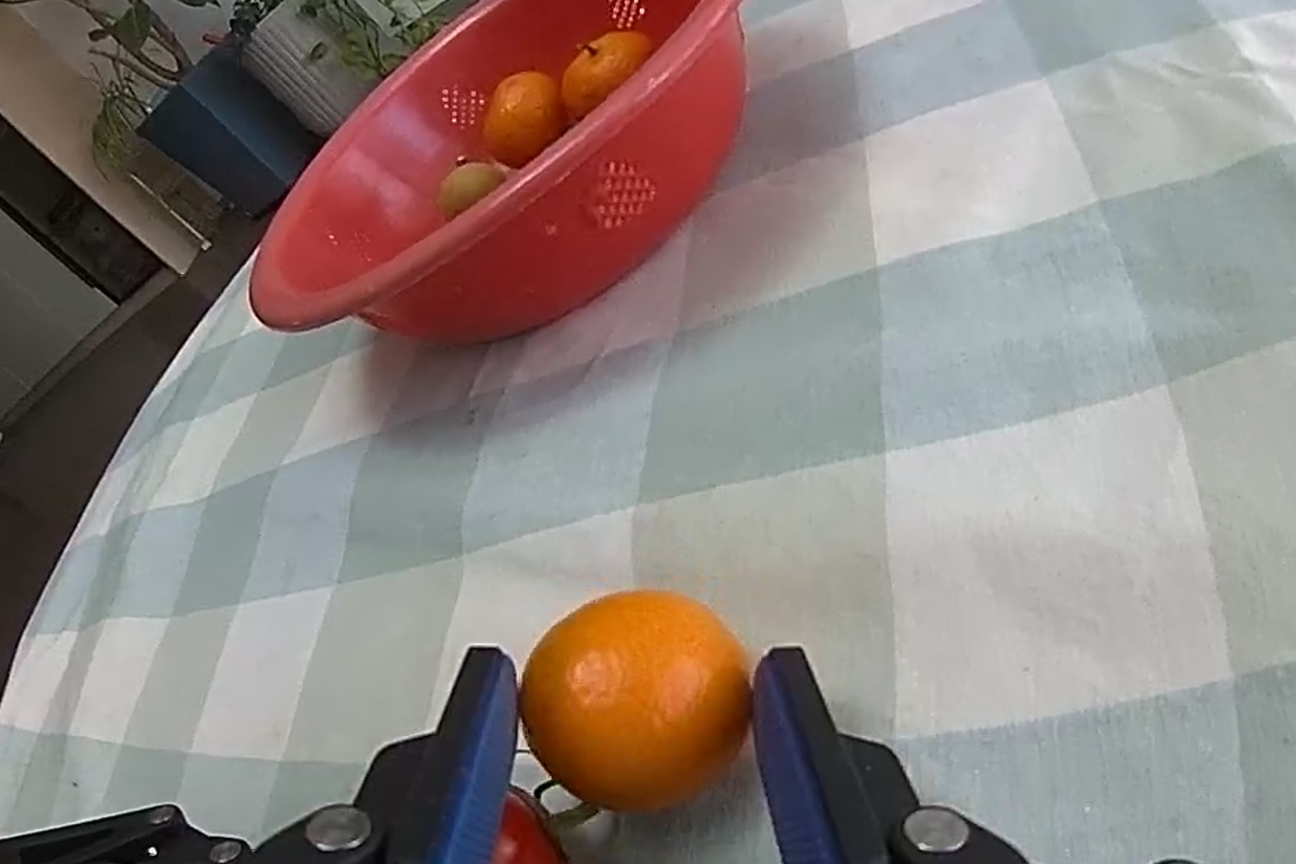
Distance from camera: which is greater, the red basket or the orange @ (x=640, y=685)?
the red basket
Please work out how wide the orange @ (x=640, y=685) is.
35 mm
